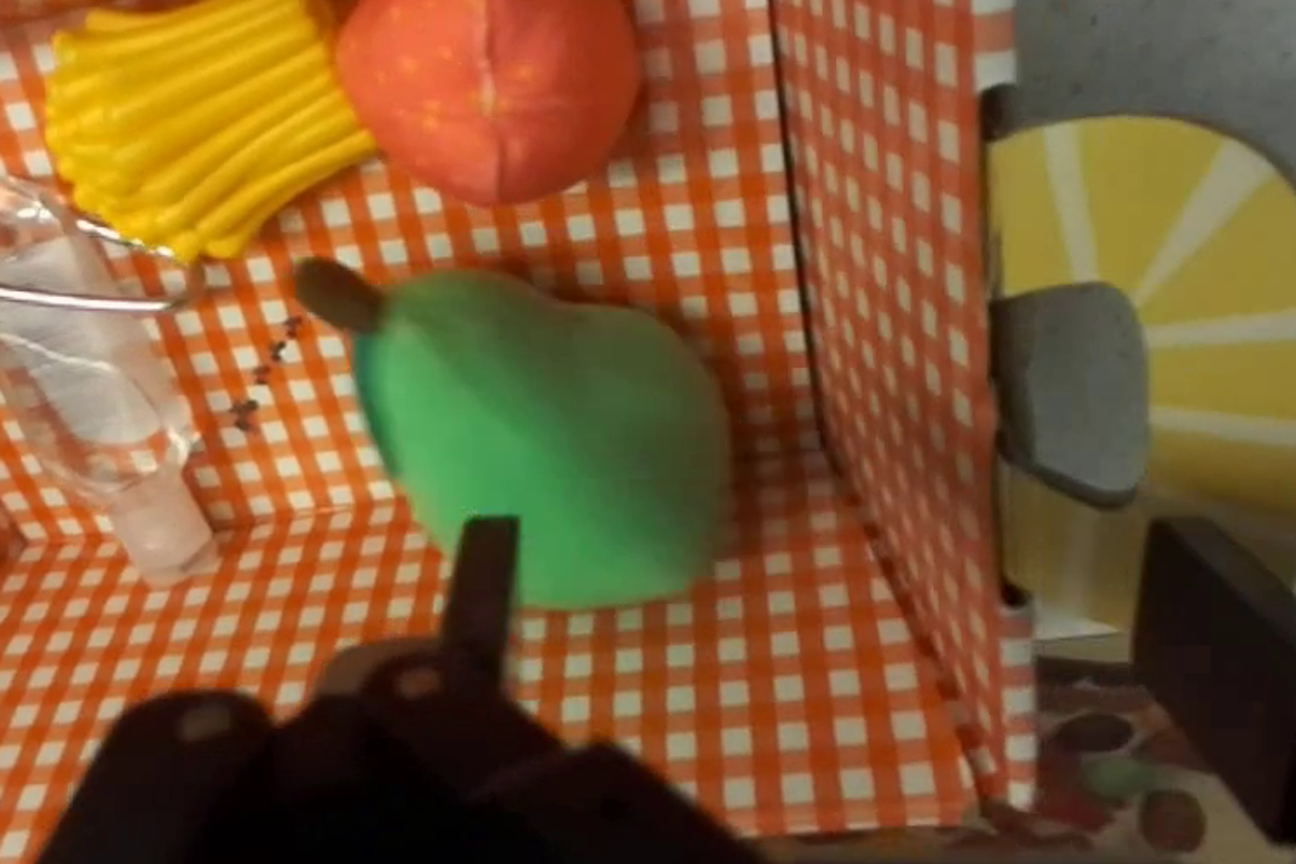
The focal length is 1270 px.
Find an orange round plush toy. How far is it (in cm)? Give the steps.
Position in the image: (483, 59)
Opposite edges: (367, 127), (621, 0)
Size in pixels = sqrt((621 - 367)^2 + (127 - 0)^2) = 284 px
Actual size: about 5.0 cm
Distance = focal length * actual size / size in pixels = 1270 * 5.0 / 284 = 22.4 cm
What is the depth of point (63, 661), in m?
0.30
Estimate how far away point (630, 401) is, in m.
0.25
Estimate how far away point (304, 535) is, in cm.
31.3
